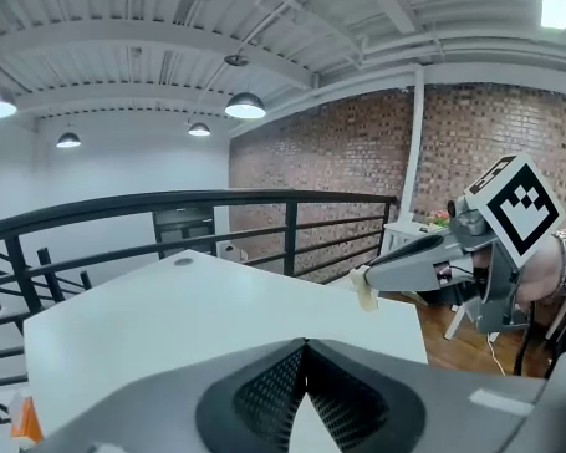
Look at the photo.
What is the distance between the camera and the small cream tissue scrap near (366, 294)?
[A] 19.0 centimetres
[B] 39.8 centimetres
A
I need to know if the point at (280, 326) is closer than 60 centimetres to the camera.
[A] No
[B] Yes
B
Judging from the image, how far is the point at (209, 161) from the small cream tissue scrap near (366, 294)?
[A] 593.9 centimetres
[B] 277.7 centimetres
A
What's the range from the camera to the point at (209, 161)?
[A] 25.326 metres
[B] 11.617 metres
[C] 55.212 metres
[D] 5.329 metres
D
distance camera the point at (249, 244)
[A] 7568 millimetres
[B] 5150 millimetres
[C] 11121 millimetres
B
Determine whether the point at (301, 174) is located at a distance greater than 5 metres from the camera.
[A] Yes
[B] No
B
